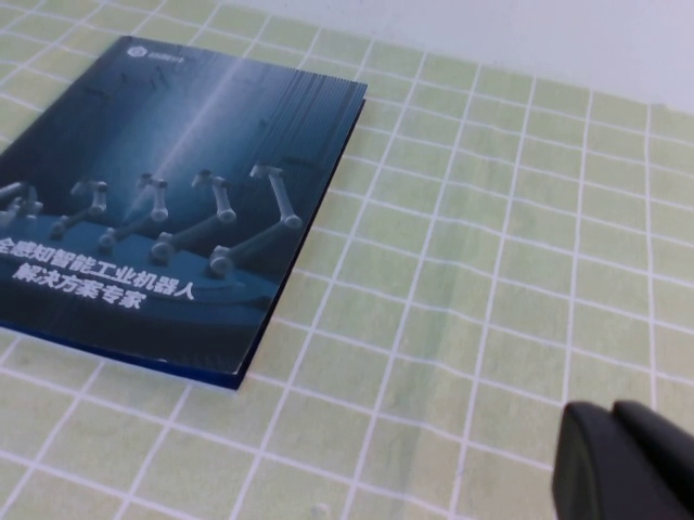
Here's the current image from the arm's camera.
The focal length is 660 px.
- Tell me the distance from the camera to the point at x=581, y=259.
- ~0.432 m
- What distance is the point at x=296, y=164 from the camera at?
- ~0.454 m
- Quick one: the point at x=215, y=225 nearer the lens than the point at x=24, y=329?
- no
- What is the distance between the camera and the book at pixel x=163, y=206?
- ~0.413 m
